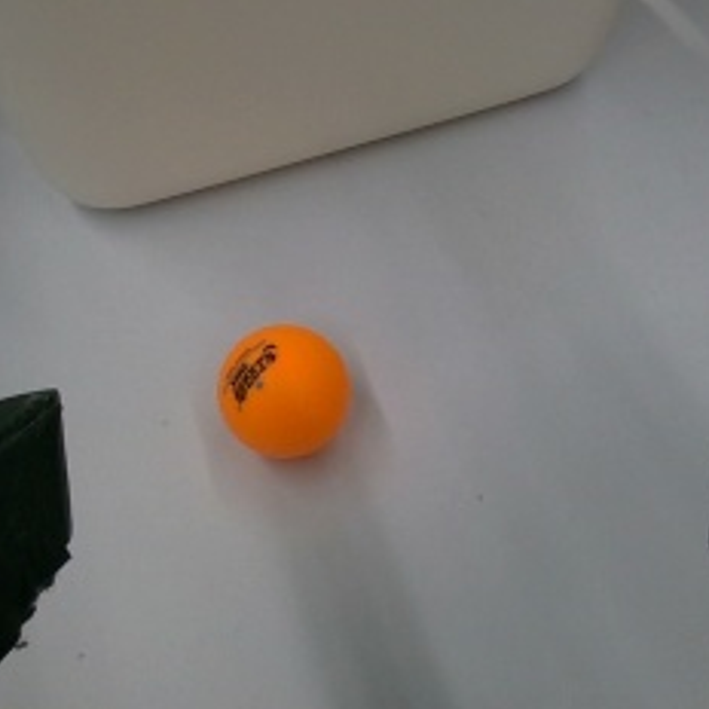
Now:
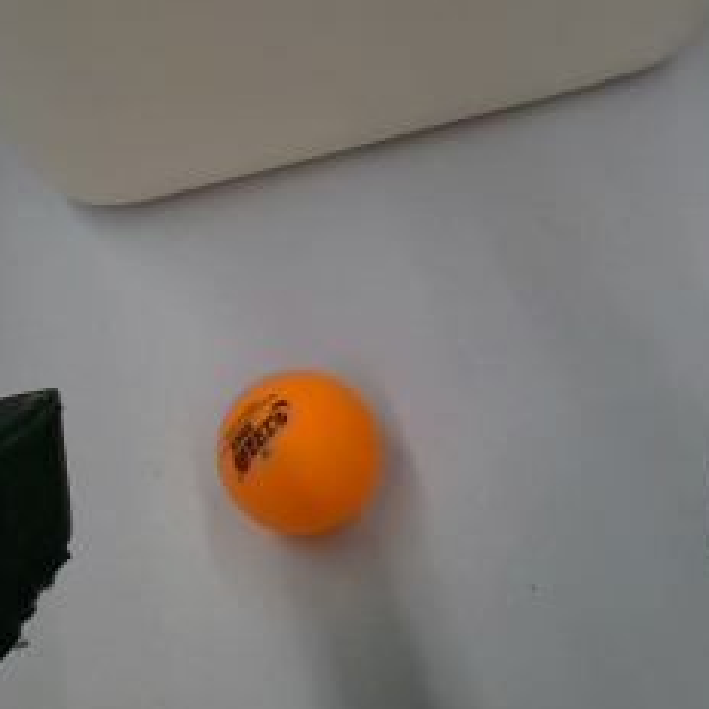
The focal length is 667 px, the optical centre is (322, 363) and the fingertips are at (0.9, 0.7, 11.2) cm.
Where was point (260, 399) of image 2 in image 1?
[253, 344]
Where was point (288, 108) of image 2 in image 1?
[265, 120]
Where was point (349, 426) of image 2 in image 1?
[325, 370]
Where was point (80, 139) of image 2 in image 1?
[91, 146]
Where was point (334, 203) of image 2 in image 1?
[305, 202]
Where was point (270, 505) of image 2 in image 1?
[261, 433]
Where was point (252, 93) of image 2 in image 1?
[235, 107]
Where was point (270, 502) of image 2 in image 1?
[261, 431]
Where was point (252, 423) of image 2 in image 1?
[247, 362]
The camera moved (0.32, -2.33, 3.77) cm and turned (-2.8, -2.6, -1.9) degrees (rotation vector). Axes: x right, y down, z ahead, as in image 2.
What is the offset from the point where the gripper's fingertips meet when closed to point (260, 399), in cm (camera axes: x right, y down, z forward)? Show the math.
Same point in image 1: (253, 344)
Lens distortion: small
Corrected for the turn = (253, 344) rotated by (2.8, 2.6, 1.9) degrees = (285, 310)
Disparity in y = 310 − 399 = -89 px
Pixels from centre = 310 − 363 = -53 px
Depth = (focal length × move down − pixels from centre × move ahead) ÷ disparity = (667 × (-2.33) − (-53) × 3.77) ÷ (-89) = (-1554.11 − (-199.81)) ÷ (-89) = -1354.3 ÷ (-89) = 15.2 cm
Right of the camera = (x − centre x) × depth ÷ focal length = (260 − 322) × 15.2 ÷ 667 = -1.4 cm
Down from the camera = (y − centre y) × depth ÷ focal length = (399 − 363) × 15.2 ÷ 667 = 0.8 cm
From the fingertips = (right, down, depth) − fingertips = (-1.4, 0.8, 15.2) − (0.9, 0.7, 11.2) = (-2.3, 0.1, 4.0) cm
Between the fingers? no
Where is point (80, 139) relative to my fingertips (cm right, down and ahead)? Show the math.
Same point in image 1: (91, 146)
Lens distortion: small
Corrected for the turn = (91, 146) rotated by (2.8, 2.6, 1.9) degrees = (129, 106)
Disparity in x = 129 − 80 = 49 px
Pixels from centre = 129 − 322 = -193 px
Depth = (focal length × move right − pixels from centre × move ahead) ÷ disparity = (667 × 0.32 − (-193) × 3.77) ÷ 49 = (213.44 − (-727.61)) ÷ 49 = 941.05 ÷ 49 = 19.2 cm
Right of the camera = (x − centre x) × depth ÷ focal length = (80 − 322) × 19.2 ÷ 667 = -7.0 cm
Down from the camera = (y − centre y) × depth ÷ focal length = (139 − 363) × 19.2 ÷ 667 = -6.4 cm
From the fingertips = (right, down, depth) − fingertips = (-7.0, -6.4, 19.2) − (0.9, 0.7, 11.2) = (-7.9, -7.1, 8.0) cm
Between the fingers? no
